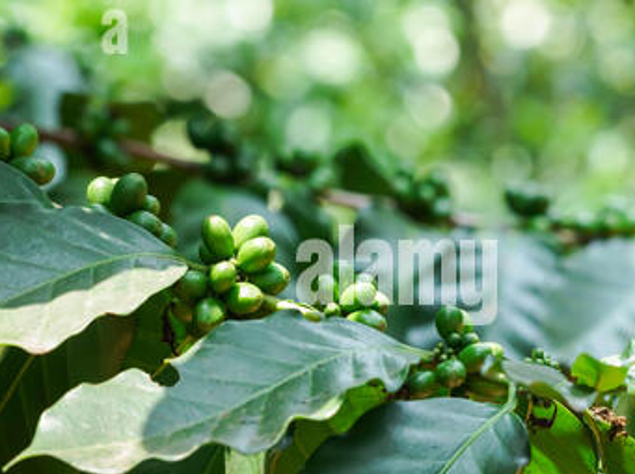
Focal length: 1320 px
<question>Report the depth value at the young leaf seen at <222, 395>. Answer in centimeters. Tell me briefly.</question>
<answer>Its depth is about 36.4 centimeters.</answer>
